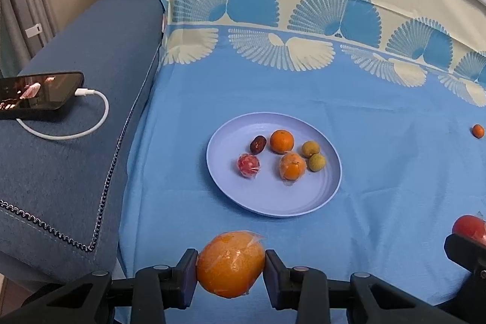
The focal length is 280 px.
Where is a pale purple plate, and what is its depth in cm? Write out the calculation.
Location: (266, 195)
Edges: (207, 148), (340, 181)
Size in the image = sqrt((340 - 207)**2 + (181 - 148)**2) = 137 px
Real size ~ 20.1 cm
Depth = focal length * real size / size in the image = 280 * 20.1 / 137 = 41.1 cm
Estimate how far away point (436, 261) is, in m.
0.327
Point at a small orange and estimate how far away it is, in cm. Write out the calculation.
Location: (281, 141)
Edges: (270, 141), (294, 141)
Size in the image = 294 - 270 = 24 px
Real size ~ 3.8 cm
Depth = focal length * real size / size in the image = 280 * 3.8 / 24 = 44.3 cm
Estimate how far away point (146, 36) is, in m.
0.484
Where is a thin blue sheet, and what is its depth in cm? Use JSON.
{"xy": [417, 170], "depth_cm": 42.8}
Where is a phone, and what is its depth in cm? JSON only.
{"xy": [37, 97], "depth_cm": 24.9}
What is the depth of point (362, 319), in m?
0.071
